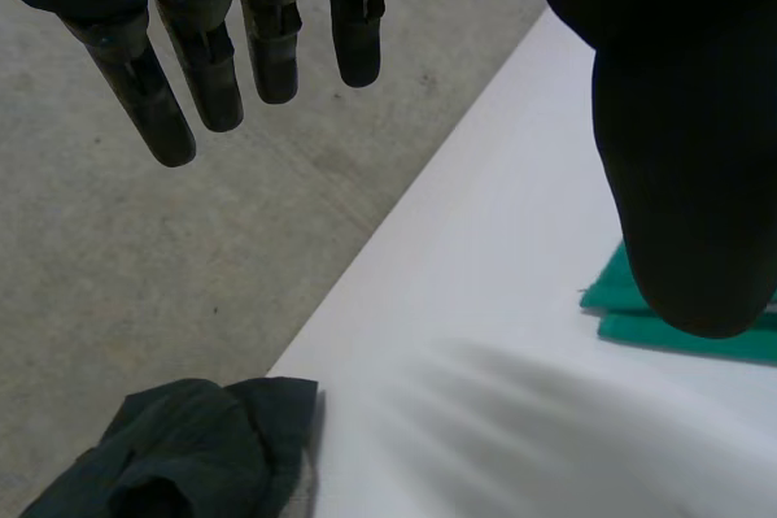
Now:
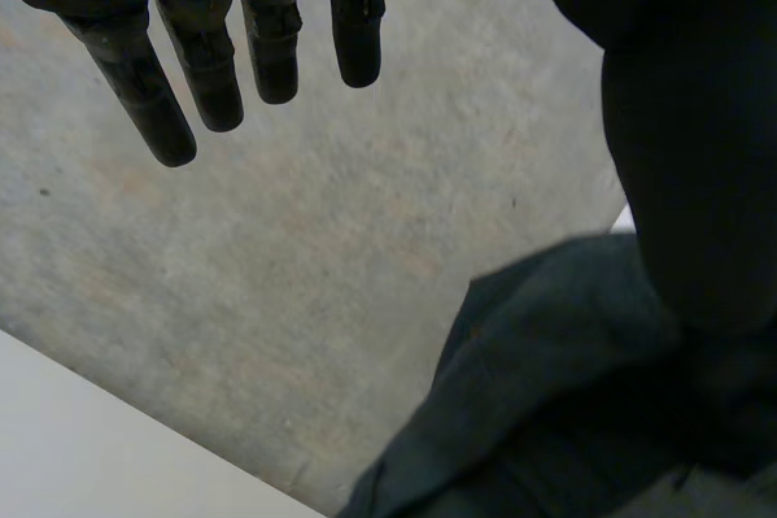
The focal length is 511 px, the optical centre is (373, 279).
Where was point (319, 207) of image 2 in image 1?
[29, 304]
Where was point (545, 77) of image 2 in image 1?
[251, 211]
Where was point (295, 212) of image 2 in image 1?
[4, 307]
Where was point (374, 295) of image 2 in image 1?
[77, 382]
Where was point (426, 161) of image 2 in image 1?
[137, 272]
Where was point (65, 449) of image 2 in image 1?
out of view
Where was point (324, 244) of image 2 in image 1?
[32, 337]
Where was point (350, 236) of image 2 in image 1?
[58, 331]
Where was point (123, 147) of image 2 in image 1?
out of view
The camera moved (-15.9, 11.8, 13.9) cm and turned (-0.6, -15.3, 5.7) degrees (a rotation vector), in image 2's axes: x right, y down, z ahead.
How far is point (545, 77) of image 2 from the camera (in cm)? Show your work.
Same point in image 1: (251, 211)
Lens distortion: small
Without the rotation = (251, 211) rotated by (0.6, 15.3, -5.7) degrees = (383, 213)
Parallax in x = 383 - 545 = -162 px
Pixels from centre = 383 - 373 = 10 px
Depth = (focal length * move right - pixels from centre * move ahead) / parallax = (511 * (-15.9) - 10 * 13.9) / (-162) = (-8124.9 - 139) / (-162) = -8263.9 / (-162) = 51.0 cm
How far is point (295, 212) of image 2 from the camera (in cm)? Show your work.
Same point in image 1: (4, 307)
Lens distortion: small
Without the rotation = (4, 307) rotated by (0.6, 15.3, -5.7) degrees = (185, 324)
Parallax in y = 324 - 212 = 112 px
Pixels from centre = 324 - 279 = 45 px
Depth = (focal length * move down - pixels from centre * move ahead) / parallax = (511 * 11.8 - 45 * 13.9) / 112 = (6029.8 - 625.5) / 112 = 5404.3 / 112 = 48.3 cm
